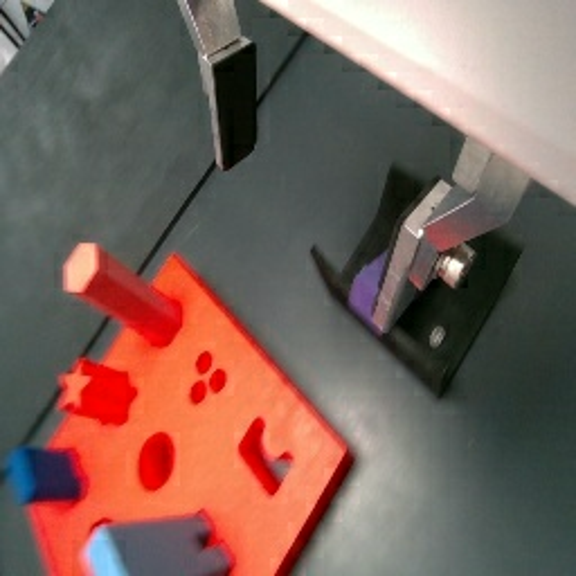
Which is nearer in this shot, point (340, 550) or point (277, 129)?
point (340, 550)

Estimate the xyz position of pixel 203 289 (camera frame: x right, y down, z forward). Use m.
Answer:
(-0.075, -0.001, 0.342)

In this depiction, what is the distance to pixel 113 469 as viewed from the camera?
0.32m

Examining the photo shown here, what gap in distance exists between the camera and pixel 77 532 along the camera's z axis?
1.024 ft

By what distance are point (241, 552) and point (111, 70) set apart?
39.7cm

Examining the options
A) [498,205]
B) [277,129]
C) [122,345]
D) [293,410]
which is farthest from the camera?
[277,129]

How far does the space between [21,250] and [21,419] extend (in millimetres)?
153

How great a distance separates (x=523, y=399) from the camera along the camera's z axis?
0.881ft

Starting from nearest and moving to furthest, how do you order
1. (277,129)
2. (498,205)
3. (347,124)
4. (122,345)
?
(498,205), (122,345), (347,124), (277,129)

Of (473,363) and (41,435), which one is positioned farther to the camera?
(41,435)

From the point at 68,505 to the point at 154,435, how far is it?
0.321ft

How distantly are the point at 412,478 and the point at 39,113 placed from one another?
465mm

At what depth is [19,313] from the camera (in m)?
0.41

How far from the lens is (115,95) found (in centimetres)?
40.3

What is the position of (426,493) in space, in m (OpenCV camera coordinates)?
(0.113, 0.119, 0.273)

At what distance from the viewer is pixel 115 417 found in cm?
32.0

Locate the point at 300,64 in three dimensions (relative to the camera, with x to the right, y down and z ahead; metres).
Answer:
(0.025, -0.219, 0.452)

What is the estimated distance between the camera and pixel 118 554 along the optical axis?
0.611 ft

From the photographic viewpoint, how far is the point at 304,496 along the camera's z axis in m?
0.26

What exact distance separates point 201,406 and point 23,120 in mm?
312

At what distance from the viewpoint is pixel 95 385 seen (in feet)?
0.98

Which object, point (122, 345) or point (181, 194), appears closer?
point (122, 345)

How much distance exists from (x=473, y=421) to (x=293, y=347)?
160mm
